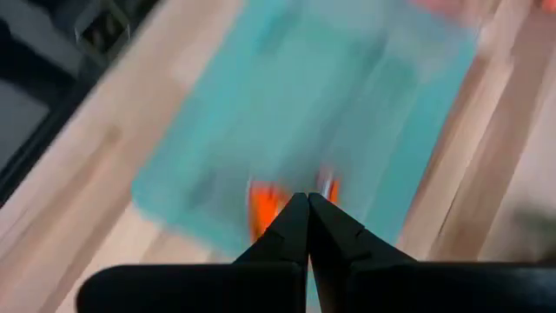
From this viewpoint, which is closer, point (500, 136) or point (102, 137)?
point (102, 137)

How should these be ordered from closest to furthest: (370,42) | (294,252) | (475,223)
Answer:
(294,252) < (475,223) < (370,42)

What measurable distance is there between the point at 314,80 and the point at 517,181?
0.230 m

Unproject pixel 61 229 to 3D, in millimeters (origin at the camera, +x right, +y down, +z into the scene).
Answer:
(-201, 65, 252)

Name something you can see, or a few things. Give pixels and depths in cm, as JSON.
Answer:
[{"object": "orange sweet", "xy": [263, 204], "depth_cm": 25.6}]

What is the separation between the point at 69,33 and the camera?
0.229 meters

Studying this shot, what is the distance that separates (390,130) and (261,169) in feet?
0.445

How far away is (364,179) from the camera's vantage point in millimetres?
275

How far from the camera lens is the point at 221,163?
10.64 inches

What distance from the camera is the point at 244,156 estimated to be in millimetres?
273

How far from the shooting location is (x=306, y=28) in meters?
0.301

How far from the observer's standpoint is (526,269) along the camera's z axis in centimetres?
3.5

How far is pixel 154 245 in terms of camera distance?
25.4 cm

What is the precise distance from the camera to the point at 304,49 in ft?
0.974

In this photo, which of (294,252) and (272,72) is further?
(272,72)

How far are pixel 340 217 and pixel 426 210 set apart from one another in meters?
0.230

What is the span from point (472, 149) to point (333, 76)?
0.529 feet

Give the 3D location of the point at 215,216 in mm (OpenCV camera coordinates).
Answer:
(-63, 55, 261)
